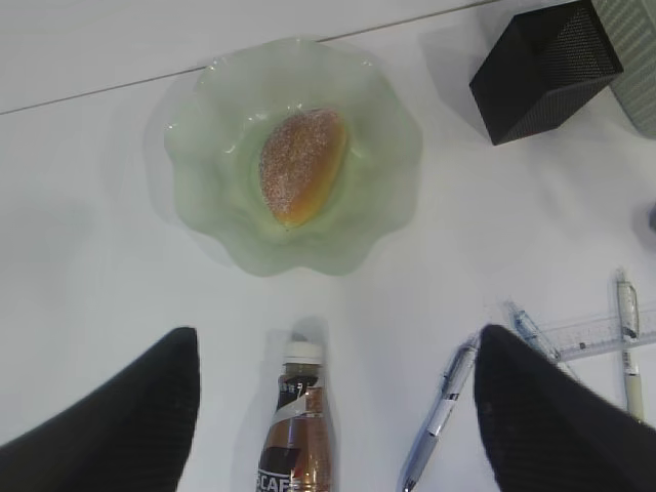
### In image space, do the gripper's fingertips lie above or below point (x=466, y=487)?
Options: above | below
above

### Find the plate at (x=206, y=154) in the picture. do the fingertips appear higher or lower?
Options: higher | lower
lower

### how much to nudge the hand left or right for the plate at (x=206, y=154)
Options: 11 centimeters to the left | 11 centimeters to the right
11 centimeters to the left

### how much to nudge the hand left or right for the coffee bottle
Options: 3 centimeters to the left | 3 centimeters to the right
3 centimeters to the left

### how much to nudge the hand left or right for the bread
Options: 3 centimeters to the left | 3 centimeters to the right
3 centimeters to the left

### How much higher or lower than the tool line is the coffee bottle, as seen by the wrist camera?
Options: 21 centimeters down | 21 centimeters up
21 centimeters down

